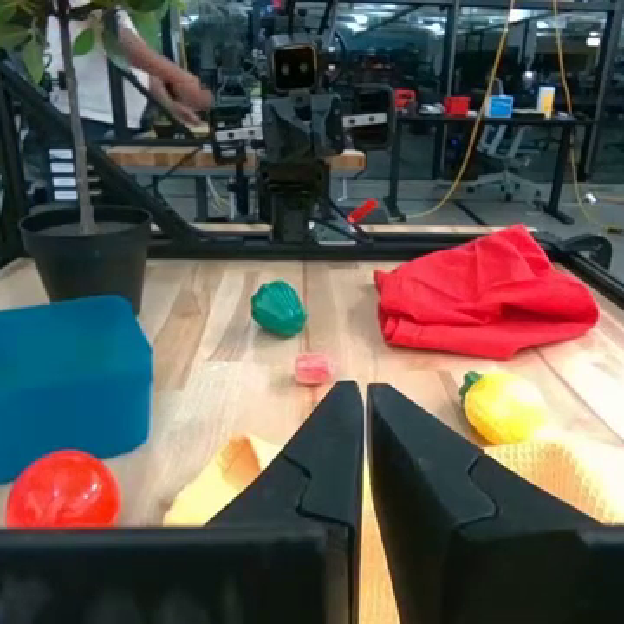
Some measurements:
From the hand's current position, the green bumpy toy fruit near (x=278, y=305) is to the left.
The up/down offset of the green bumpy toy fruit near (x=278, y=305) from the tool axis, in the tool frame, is 0.123 m down.
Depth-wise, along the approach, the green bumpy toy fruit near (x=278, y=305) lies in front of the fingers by 0.393 m.
